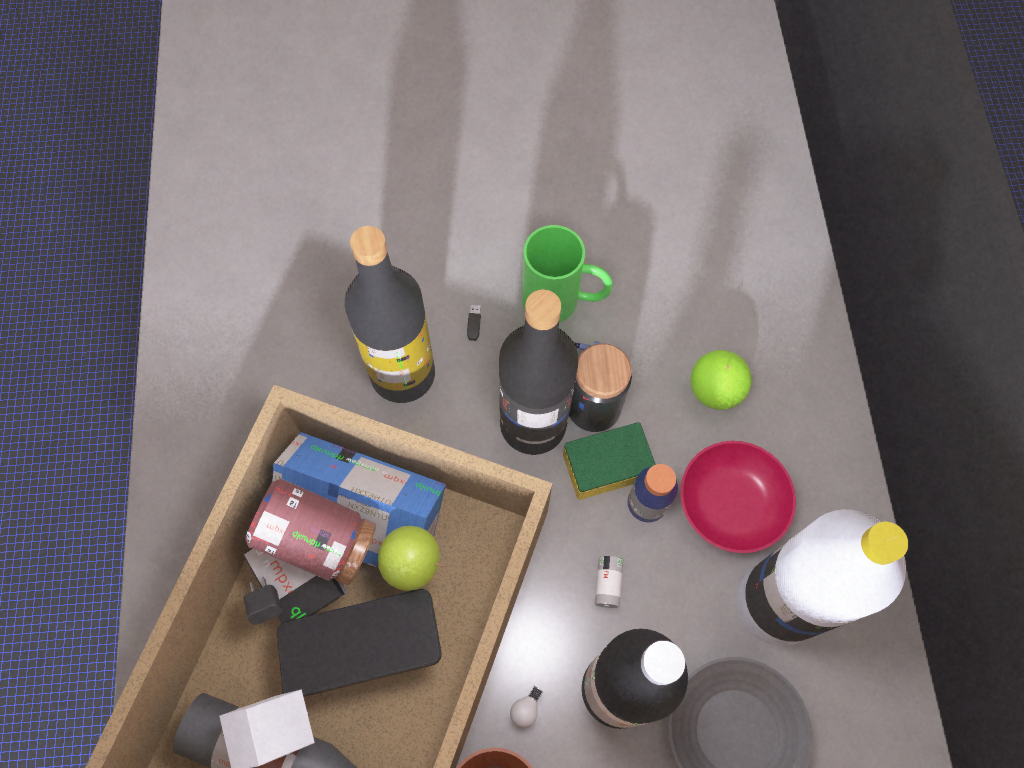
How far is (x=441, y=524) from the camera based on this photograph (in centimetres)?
103.2

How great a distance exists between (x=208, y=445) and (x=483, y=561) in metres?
0.337

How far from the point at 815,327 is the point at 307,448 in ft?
1.981

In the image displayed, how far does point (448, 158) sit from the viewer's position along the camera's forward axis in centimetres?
120.8

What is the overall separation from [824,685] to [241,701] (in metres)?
0.596

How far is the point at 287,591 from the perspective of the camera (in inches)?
37.07

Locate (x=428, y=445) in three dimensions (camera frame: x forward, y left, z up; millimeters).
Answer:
(943, 83, -61)

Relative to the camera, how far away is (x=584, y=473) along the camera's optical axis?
101.7 cm

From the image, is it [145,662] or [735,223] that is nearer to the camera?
[145,662]

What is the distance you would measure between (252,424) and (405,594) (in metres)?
0.287

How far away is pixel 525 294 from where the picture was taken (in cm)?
109.4

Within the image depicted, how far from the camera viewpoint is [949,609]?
3.732 ft

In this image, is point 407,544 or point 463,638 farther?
point 463,638

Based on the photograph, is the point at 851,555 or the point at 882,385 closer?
the point at 851,555

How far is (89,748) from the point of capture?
1588 mm

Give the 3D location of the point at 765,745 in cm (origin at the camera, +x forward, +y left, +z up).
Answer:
(95.2, -25.4, -36.2)

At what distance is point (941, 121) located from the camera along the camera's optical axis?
42.25 inches

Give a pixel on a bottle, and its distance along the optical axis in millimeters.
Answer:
[537,378], 876 millimeters
